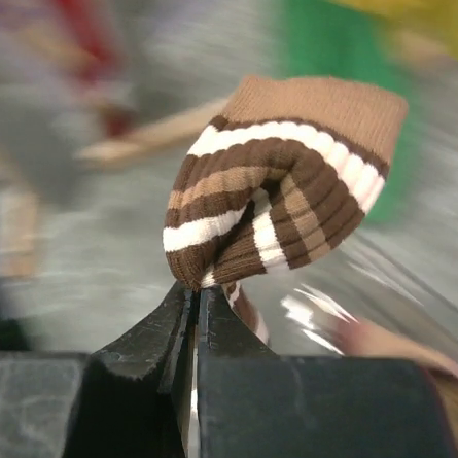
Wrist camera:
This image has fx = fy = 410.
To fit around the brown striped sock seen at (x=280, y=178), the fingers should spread 5.4 cm.
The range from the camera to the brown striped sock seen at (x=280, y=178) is 11.4 cm.
